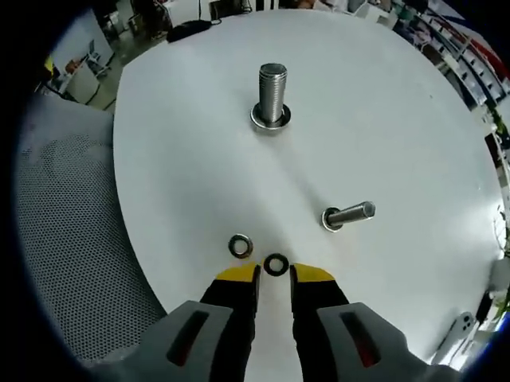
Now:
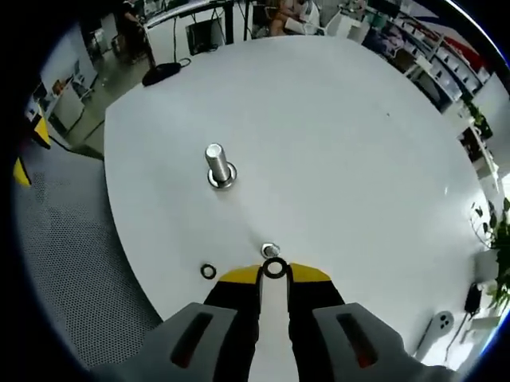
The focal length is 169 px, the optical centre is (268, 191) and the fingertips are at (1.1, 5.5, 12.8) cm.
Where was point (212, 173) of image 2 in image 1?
[258, 110]
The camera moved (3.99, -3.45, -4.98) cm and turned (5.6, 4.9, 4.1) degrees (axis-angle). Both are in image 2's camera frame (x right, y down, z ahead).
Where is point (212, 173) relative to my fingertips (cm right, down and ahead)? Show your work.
Match in image 1: (258, 110)
Lens distortion: too large to triangulate
Estimated depth ≈ 19.7 cm
Right of the camera ≈ -6.8 cm
Down from the camera ≈ -2.2 cm
Offset = (right, down, depth) − fingertips = (-6.8, -2.2, 19.7) − (1.1, 5.5, 12.8) = (-7.9, -7.7, 6.9) cm
Between the fingers? no
